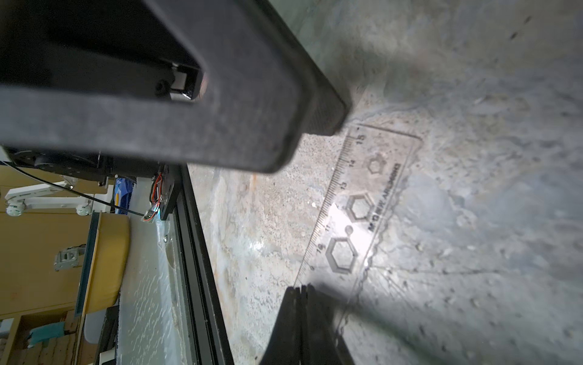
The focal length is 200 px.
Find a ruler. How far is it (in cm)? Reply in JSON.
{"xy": [377, 152], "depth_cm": 7.8}
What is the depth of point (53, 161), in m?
0.248
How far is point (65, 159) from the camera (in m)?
0.257
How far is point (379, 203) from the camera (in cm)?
7.5
